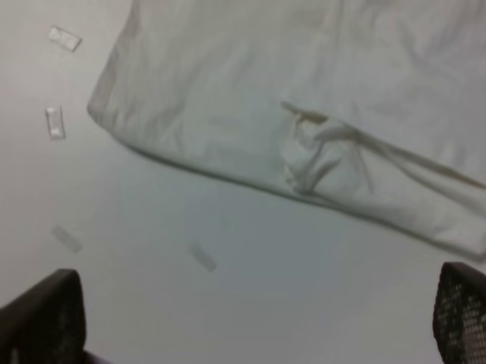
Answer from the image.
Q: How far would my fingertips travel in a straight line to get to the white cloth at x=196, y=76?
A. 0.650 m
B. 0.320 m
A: B
